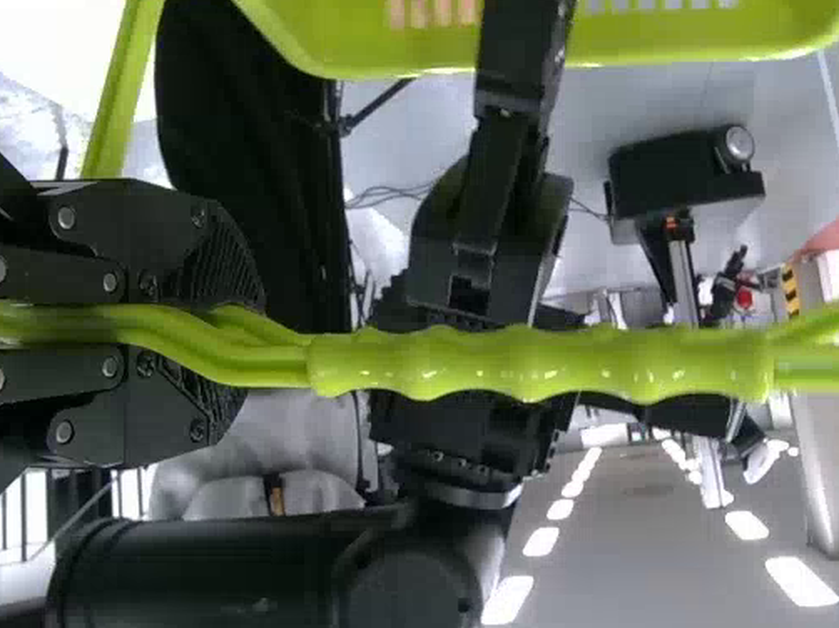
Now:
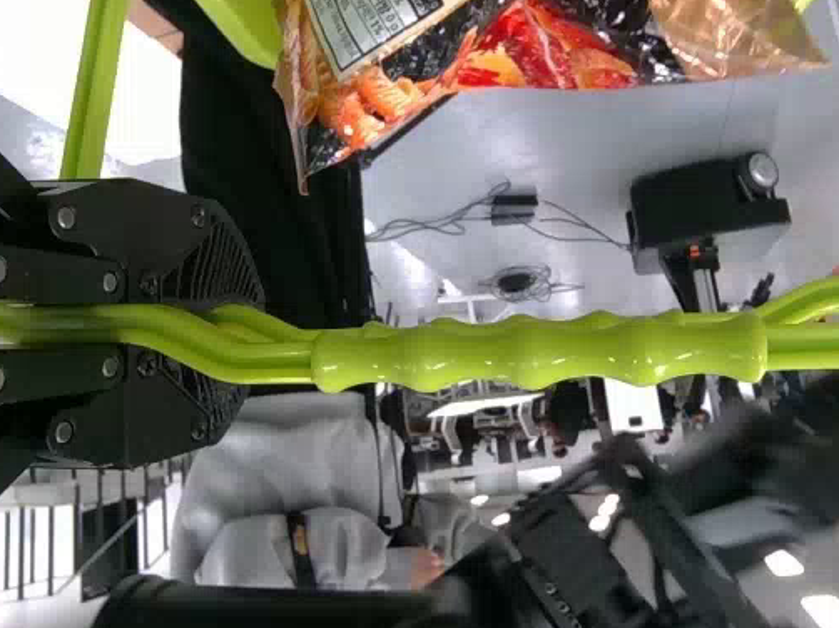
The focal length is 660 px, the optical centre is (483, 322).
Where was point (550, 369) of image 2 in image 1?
moved
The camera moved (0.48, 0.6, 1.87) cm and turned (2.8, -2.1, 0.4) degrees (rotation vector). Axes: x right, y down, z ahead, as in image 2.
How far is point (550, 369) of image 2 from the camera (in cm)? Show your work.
Match in image 1: it moved, so can't triangulate
Estimated depth ≈ 14.0 cm
